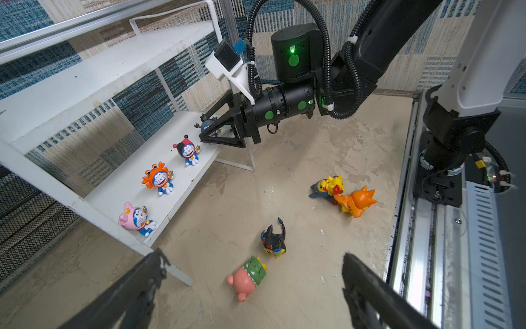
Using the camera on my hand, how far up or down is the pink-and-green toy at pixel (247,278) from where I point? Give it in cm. Down by 22.4 cm.
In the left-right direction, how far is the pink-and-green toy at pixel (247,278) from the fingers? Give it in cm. Left by 0.6 cm.
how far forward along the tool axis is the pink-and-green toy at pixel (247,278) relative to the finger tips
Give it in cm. 13.5 cm.
